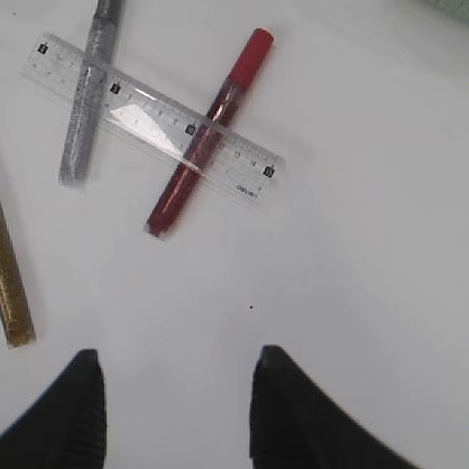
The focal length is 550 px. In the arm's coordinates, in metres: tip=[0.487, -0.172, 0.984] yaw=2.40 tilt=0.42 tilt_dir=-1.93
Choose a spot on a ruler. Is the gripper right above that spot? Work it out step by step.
Ruler: at (140, 115)
Spot straight below the gripper: (223, 279)
Error right in the picture: about -0.048 m
Error up in the picture: about 0.093 m
Picture right, in the arm's axes = (cos(yaw), sin(yaw)) = (cos(2.40), sin(2.40)) = (-0.737, 0.675)
Picture up, in the arm's axes = (-sin(yaw), cos(yaw)) = (-0.675, -0.737)
Move = error right * picture right + error up * picture up = -0.048 * (-0.737, 0.675) + 0.093 * (-0.675, -0.737) = (-0.027, -0.101) m
New position = tip + move = (0.487, -0.172) + (-0.027, -0.101) = (0.460, -0.273) m
Length of the move = sqrt((-0.027)^2 + (-0.101)^2) = 0.105 m
Lined up (within 0.02 m)? 0.105 >= 0.02, so no
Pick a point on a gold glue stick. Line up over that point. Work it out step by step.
Gold glue stick: at (1, 263)
Spot straight below the gripper: (223, 279)
Error right in the picture: about -0.130 m
Error up in the picture: about 0.009 m
Picture right, in the arm's axes = (cos(yaw), sin(yaw)) = (cos(2.40), sin(2.40)) = (-0.737, 0.675)
Picture up, in the arm's axes = (-sin(yaw), cos(yaw)) = (-0.675, -0.737)
Move = error right * picture right + error up * picture up = -0.130 * (-0.737, 0.675) + 0.009 * (-0.675, -0.737) = (0.090, -0.094) m
New position = tip + move = (0.487, -0.172) + (0.090, -0.094) = (0.577, -0.266) m
Length of the move = sqrt(0.090^2 + (-0.094)^2) = 0.130 m
Lined up to begin with (within 0.02 m)? 0.130 >= 0.02, so no
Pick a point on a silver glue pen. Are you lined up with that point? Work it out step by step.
Silver glue pen: at (85, 112)
Spot straight below the gripper: (223, 279)
Error right in the picture: about -0.079 m
Error up in the picture: about 0.095 m
Picture right, in the arm's axes = (cos(yaw), sin(yaw)) = (cos(2.40), sin(2.40)) = (-0.737, 0.675)
Picture up, in the arm's axes = (-sin(yaw), cos(yaw)) = (-0.675, -0.737)
Move = error right * picture right + error up * picture up = -0.079 * (-0.737, 0.675) + 0.095 * (-0.675, -0.737) = (-0.006, -0.123) m
New position = tip + move = (0.487, -0.172) + (-0.006, -0.123) = (0.481, -0.295) m
Length of the move = sqrt((-0.006)^2 + (-0.123)^2) = 0.123 m
Lined up (within 0.02 m)? 0.123 >= 0.02, so no
